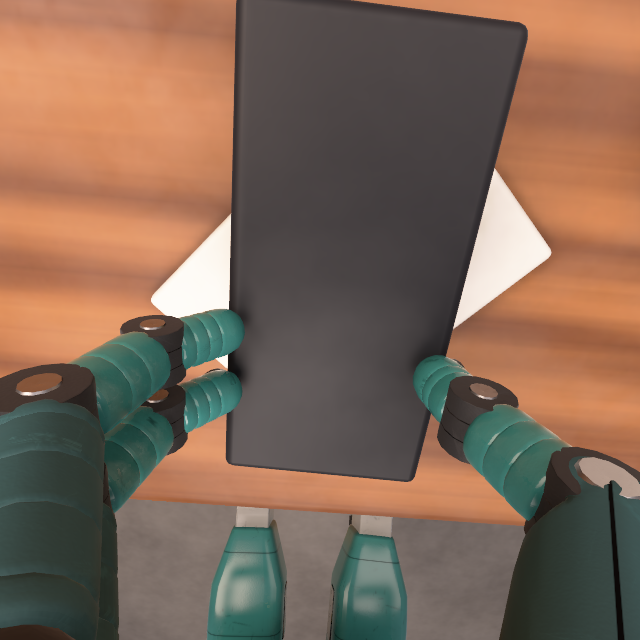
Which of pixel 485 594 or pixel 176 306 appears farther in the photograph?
pixel 485 594

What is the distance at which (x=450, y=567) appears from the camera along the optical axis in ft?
4.44

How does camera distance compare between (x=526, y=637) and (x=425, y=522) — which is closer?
(x=526, y=637)

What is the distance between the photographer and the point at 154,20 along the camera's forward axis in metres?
0.16

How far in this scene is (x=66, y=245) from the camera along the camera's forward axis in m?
0.20

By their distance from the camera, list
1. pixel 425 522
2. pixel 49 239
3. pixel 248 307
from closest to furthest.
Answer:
pixel 248 307 < pixel 49 239 < pixel 425 522

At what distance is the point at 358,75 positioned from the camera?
0.331ft

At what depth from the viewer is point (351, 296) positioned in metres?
0.12

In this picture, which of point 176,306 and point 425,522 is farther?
point 425,522

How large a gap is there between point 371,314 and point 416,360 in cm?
2.4

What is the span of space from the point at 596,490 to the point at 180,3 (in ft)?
0.73

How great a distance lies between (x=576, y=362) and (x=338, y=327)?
0.590ft

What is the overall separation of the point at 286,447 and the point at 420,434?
0.05 metres

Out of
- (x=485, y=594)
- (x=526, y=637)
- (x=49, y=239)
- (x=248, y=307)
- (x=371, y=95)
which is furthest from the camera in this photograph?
(x=485, y=594)

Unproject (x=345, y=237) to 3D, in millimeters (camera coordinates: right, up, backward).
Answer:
(8, 26, -116)

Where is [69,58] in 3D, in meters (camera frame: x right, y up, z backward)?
(-0.114, 0.119, -0.167)

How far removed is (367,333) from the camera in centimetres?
12.8

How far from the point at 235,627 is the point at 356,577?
7.33 inches

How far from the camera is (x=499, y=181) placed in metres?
0.18

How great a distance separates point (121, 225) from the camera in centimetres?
19.5

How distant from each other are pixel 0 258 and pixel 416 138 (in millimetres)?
226

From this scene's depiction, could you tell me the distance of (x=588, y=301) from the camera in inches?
8.22

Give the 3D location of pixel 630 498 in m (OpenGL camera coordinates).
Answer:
(0.058, -0.033, -0.068)
